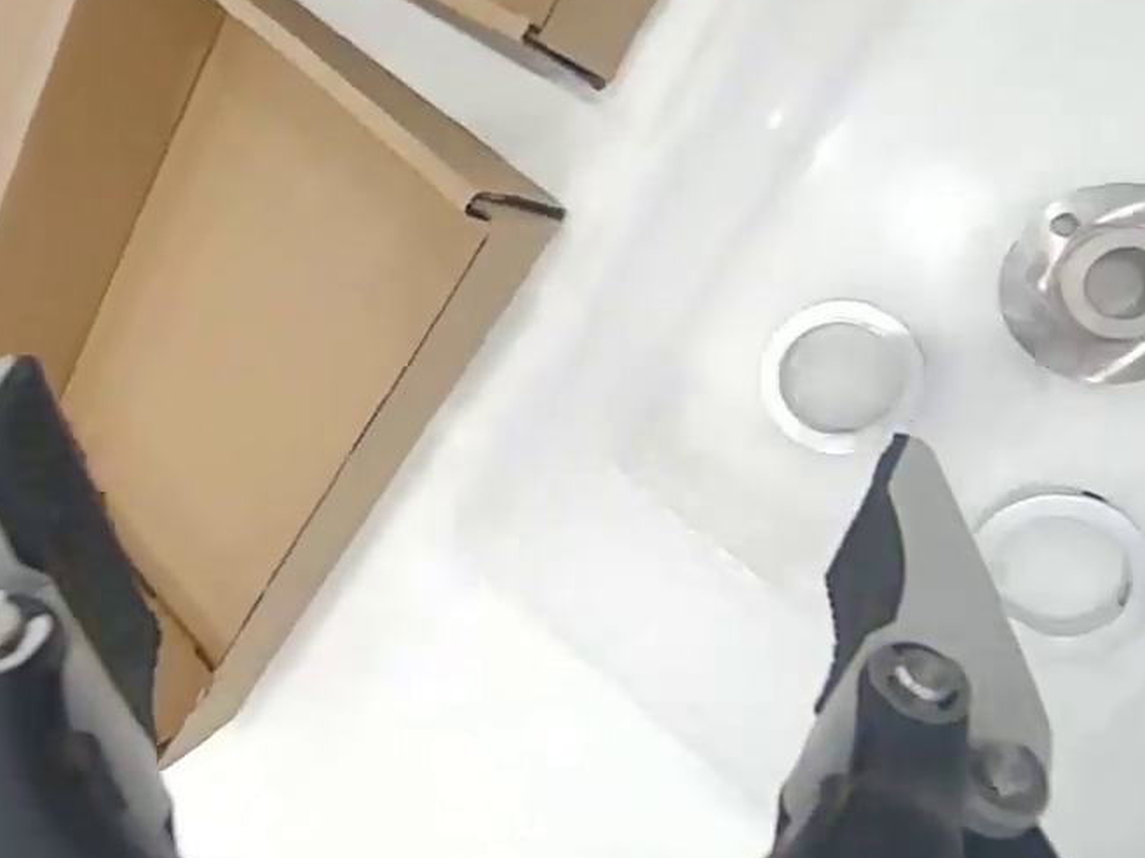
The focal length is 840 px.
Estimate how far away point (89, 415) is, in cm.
47.2
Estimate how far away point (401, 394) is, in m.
0.297
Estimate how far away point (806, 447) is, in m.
0.278
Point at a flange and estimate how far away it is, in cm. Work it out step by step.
Position in the image: (1112, 279)
Edge pixels: (1115, 183), (1115, 384)
Apparent span = 384 - 183 = 201 px
Actual span ≈ 5.6 cm
Distance = focal length * actual span / apparent span = 840 * 5.6 / 201 = 23.4 cm
